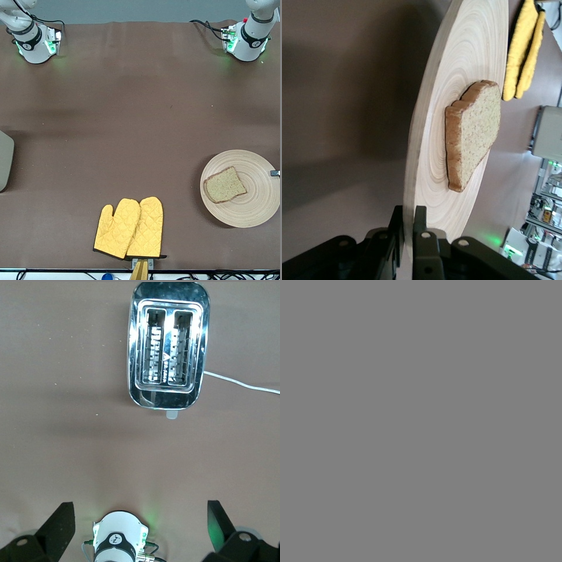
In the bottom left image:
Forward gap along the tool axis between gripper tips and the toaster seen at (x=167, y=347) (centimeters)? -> The toaster seen at (x=167, y=347) is 29.4 cm ahead.
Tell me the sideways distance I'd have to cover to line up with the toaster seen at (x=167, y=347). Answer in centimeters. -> It comes to 3.6 cm right.
